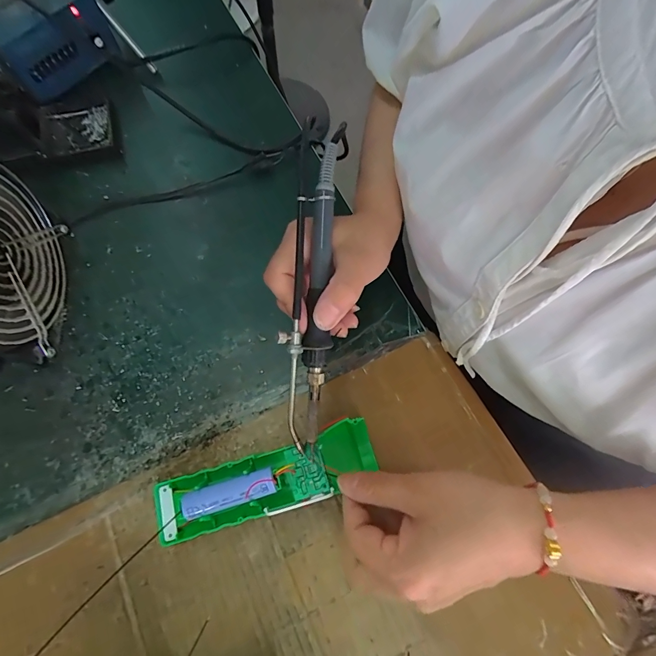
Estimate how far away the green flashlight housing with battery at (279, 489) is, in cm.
26.3
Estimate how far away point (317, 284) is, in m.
0.233
